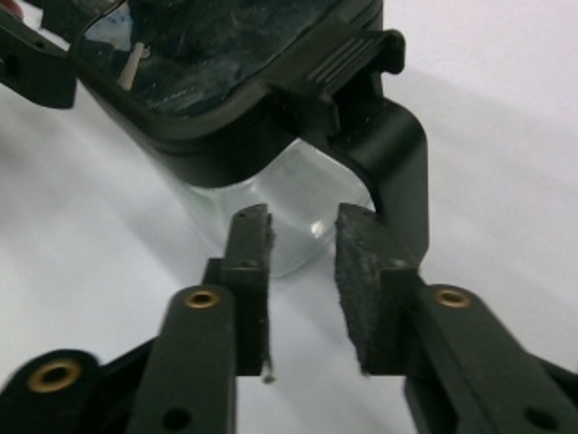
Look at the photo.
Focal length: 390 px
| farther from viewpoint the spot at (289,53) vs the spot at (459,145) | spot at (459,145) |
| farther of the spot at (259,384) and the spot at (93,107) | spot at (93,107) |
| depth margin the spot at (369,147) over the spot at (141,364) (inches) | 0.9 |
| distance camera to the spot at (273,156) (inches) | 3.8 |
